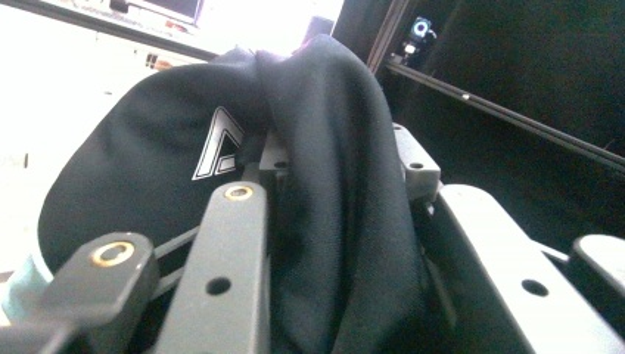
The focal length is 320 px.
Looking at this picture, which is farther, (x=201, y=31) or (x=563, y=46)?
(x=201, y=31)

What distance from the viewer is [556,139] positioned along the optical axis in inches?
48.85

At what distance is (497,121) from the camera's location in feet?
4.534

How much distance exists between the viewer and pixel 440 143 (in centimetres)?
153.6

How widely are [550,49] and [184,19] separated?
1728 millimetres

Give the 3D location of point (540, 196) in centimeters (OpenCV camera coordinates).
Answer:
(94.3, 8.1, 131.6)

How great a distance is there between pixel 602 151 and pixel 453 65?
665 mm

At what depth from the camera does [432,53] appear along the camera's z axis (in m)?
1.523

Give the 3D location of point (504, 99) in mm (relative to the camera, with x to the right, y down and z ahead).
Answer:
(819, -332, 1356)

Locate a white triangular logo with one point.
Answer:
(221, 145)

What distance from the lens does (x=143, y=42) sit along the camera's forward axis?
106.4 centimetres

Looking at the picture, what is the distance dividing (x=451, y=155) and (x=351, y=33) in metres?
0.819

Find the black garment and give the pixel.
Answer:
(325, 221)

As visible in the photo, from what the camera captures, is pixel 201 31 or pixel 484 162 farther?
pixel 201 31

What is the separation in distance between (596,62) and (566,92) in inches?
4.94

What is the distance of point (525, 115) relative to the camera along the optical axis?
4.318 ft

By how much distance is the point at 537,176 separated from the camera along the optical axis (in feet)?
4.318

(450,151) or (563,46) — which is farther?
(450,151)

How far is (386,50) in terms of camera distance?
1605mm
